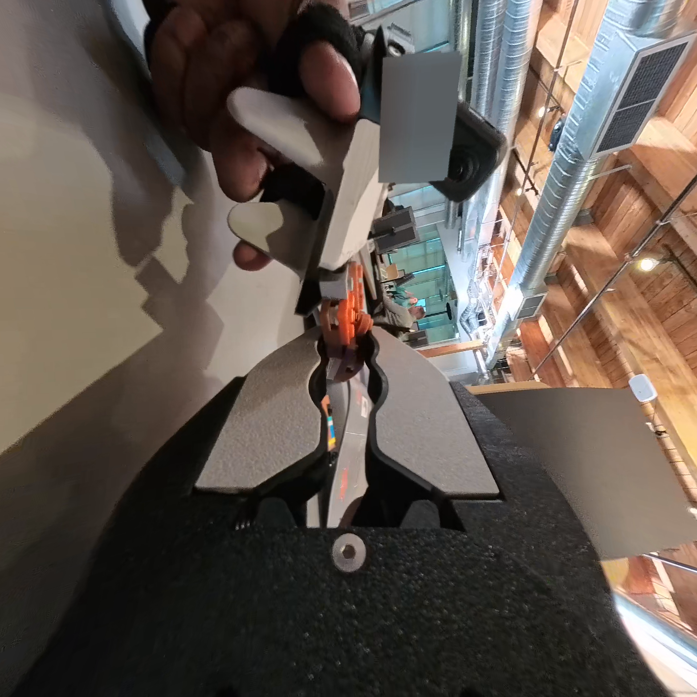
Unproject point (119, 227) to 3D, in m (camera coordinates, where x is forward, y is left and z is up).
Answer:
(0.119, 0.093, 0.049)

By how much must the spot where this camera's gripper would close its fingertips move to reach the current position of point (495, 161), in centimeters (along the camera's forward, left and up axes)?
(3.5, -9.1, 10.7)

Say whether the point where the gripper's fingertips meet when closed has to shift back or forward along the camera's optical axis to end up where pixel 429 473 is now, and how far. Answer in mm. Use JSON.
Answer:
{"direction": "back", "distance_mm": 77}

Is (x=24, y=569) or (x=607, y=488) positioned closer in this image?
(x=24, y=569)

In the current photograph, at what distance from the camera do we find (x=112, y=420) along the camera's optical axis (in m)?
0.101

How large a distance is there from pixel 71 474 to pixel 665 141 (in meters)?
4.024

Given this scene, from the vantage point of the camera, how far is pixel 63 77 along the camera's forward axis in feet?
0.356

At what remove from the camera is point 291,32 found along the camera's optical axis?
11.3 cm

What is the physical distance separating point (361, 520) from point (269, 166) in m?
0.173

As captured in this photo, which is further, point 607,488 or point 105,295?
point 607,488

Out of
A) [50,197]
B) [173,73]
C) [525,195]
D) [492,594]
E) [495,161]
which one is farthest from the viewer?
[525,195]

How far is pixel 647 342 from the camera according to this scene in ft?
9.753

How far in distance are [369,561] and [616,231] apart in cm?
469.6

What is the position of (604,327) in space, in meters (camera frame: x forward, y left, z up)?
(3.844, -3.362, 0.270)

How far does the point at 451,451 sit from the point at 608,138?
129.83 inches

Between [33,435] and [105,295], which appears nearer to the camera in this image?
[33,435]

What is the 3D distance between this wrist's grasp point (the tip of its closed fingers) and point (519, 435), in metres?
0.553

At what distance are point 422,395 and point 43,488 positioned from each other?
4.30 inches

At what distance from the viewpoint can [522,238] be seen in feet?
15.749

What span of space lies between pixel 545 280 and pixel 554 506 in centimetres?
567.7

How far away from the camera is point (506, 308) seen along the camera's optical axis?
490.0cm

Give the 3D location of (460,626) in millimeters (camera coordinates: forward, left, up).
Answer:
(42, -16, -40)

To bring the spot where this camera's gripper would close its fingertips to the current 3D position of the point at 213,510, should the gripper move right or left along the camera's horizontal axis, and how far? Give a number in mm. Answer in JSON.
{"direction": "left", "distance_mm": 27}

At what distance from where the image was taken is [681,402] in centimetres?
270.8

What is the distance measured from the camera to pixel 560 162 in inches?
105.95

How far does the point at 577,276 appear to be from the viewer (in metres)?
4.090

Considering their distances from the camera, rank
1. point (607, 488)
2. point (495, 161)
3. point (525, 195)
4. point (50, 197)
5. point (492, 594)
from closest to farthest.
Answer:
point (492, 594)
point (50, 197)
point (495, 161)
point (607, 488)
point (525, 195)
